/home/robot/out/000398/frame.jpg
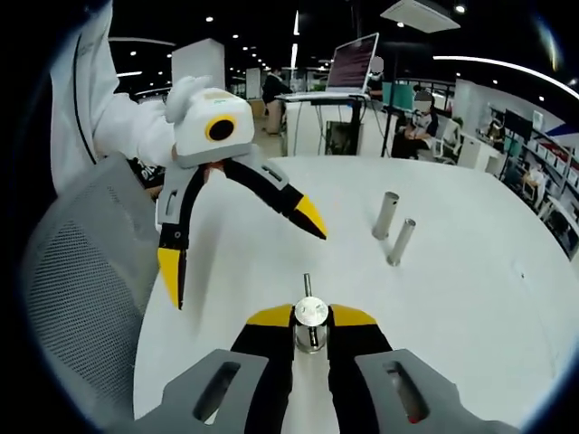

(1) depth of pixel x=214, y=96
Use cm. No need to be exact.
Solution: 12
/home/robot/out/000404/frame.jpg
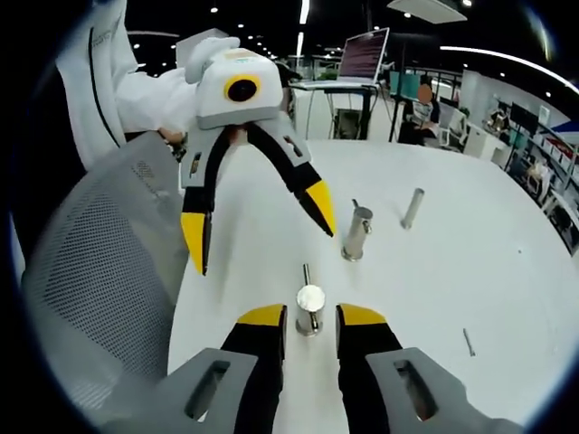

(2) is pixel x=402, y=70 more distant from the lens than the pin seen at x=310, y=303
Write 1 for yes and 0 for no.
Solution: 1
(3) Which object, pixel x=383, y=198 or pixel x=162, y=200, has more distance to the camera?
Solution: pixel x=383, y=198
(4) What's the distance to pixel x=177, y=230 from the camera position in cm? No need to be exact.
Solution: 24
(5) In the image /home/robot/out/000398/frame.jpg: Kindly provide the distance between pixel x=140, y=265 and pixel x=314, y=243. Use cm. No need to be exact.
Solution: 24
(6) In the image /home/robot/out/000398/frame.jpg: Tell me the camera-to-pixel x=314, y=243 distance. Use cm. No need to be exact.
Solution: 25
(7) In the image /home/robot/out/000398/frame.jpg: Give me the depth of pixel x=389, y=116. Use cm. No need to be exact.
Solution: 142
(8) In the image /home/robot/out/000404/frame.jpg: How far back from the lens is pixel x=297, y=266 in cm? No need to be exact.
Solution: 21
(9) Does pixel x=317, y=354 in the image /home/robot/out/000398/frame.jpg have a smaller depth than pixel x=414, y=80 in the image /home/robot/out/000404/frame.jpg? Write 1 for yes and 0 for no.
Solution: 1
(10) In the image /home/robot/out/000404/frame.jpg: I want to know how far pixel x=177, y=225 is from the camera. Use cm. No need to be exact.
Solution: 24
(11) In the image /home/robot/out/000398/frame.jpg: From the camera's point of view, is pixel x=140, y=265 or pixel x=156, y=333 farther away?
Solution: pixel x=140, y=265
